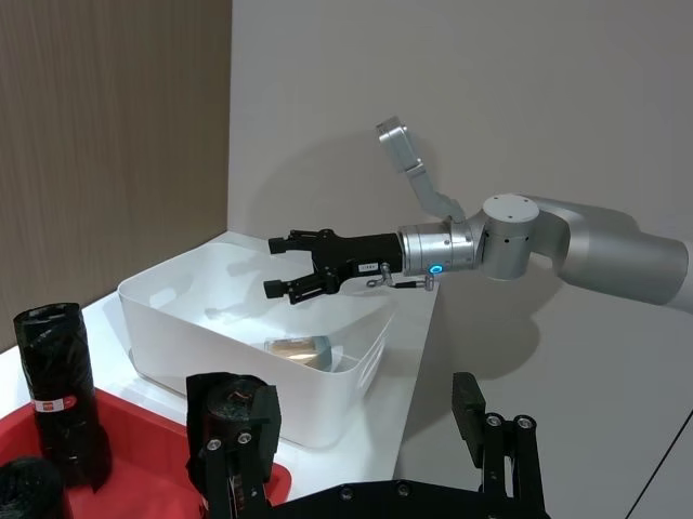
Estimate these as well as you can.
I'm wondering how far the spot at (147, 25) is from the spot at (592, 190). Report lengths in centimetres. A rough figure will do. The spot at (592, 190) and the spot at (147, 25) are 73 cm apart.
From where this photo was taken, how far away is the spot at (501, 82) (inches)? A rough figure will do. The spot at (501, 82) is at a depth of 27 in.
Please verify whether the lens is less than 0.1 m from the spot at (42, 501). Nope
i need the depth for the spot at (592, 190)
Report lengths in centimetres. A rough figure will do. Along the camera's viewing axis, the spot at (592, 190) is 69 cm out.
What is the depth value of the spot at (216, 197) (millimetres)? The camera is separated from the spot at (216, 197) by 893 mm.
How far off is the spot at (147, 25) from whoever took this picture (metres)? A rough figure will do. The spot at (147, 25) lies at roughly 0.62 m from the camera.
